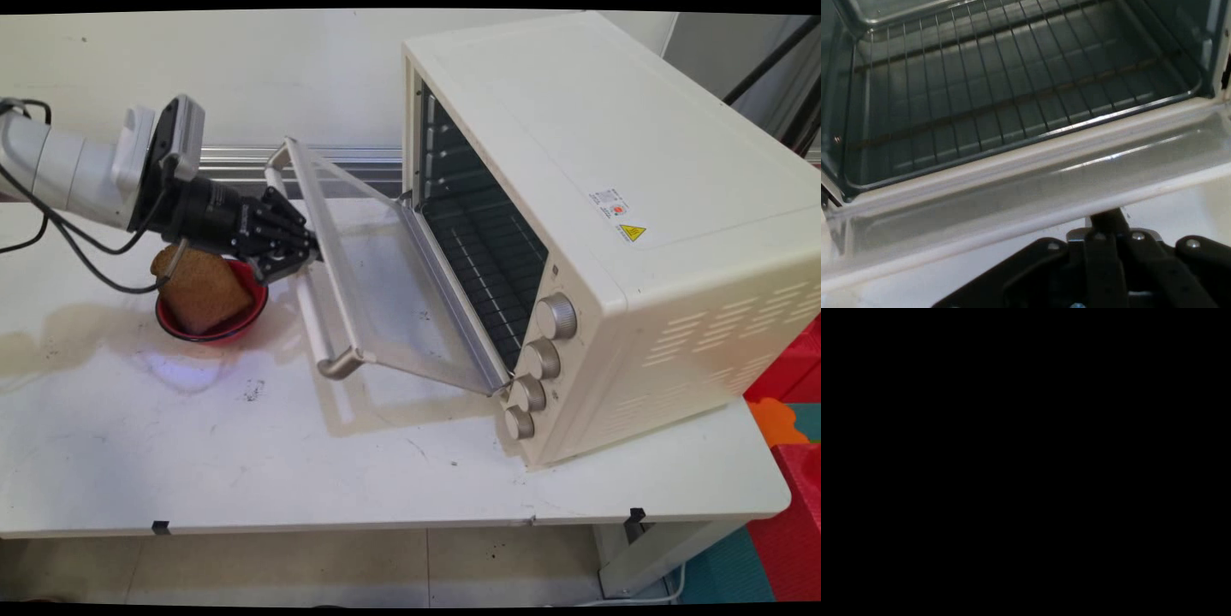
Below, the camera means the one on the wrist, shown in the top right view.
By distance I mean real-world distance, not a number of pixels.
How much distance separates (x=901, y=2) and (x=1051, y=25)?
0.21 m

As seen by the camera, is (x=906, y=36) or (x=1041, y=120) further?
(x=906, y=36)

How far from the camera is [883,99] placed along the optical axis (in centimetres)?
49.7

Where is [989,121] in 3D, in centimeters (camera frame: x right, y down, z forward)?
(-3.8, -3.4, 45.0)

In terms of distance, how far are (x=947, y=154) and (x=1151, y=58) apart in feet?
0.78

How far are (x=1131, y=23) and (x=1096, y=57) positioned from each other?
0.214ft

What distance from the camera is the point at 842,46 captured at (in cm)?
52.1

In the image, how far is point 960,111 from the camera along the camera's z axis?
1.529 ft

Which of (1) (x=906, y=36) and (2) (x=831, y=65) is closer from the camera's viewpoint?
(2) (x=831, y=65)

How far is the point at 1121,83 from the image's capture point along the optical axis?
446 mm

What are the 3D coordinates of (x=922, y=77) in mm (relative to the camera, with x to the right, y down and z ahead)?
(-123, -91, 510)

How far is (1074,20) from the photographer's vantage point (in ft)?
1.72

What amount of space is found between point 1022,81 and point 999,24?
0.11 metres

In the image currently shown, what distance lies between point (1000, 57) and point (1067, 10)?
10.8cm

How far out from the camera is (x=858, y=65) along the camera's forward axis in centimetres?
53.2

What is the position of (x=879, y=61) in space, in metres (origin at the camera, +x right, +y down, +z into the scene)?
(-0.185, -0.117, 0.540)

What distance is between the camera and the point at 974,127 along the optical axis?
17.65 inches

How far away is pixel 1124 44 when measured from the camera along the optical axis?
18.88 inches

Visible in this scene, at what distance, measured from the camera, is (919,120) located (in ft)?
1.53

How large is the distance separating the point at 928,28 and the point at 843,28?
0.10 meters

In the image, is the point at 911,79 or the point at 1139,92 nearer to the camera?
the point at 1139,92
